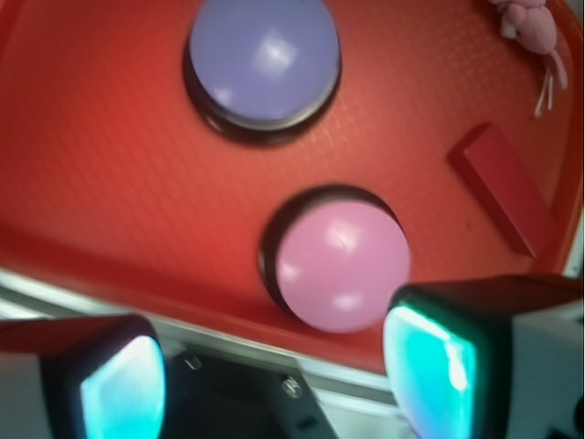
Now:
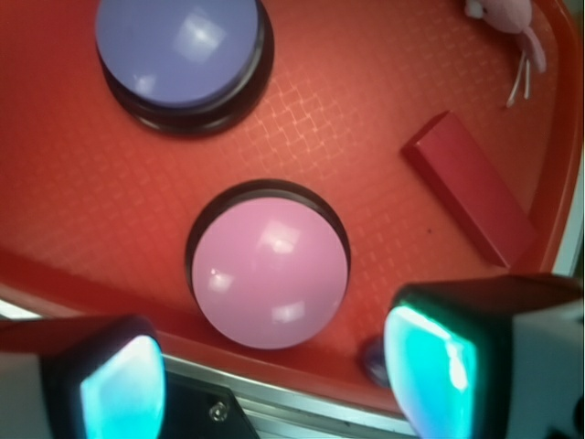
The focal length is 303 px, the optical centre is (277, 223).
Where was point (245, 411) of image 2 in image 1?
[311, 385]
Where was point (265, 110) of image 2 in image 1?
[331, 122]
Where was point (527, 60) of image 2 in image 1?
[551, 76]
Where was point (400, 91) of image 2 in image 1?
[446, 103]
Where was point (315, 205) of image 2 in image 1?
[380, 207]
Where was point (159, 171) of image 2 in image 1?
[234, 176]
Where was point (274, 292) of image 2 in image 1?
[350, 283]
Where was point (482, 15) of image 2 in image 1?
[515, 36]
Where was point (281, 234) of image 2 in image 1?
[356, 233]
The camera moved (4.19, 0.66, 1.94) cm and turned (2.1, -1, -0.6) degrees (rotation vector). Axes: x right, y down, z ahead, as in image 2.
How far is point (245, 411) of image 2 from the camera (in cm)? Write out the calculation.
In image 1: (311, 385)
Lens distortion: small
Without the rotation = (311, 385) rotated by (-2.1, 1, 0.6) degrees = (315, 400)
Parallax in x = 315 - 245 = 70 px
Pixels from centre = 315 - 277 = 38 px
Depth = (focal length · move right - pixels from centre · move ahead) / parallax = (303 · 4.19 - 38 · 1.94) / 70 = (1269.57 - 73.72) / 70 = 1195.85 / 70 = 17.1 cm
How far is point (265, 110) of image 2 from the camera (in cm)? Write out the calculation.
In image 1: (331, 122)
Lens distortion: small
Without the rotation = (331, 122) rotated by (-2.1, 1, 0.6) degrees = (337, 134)
Parallax in x = 337 - 265 = 72 px
Pixels from centre = 337 - 277 = 60 px
Depth = (focal length · move right - pixels from centre · move ahead) / parallax = (303 · 4.19 - 60 · 1.94) / 72 = (1269.57 - 116.4) / 72 = 1153.17 / 72 = 16.0 cm
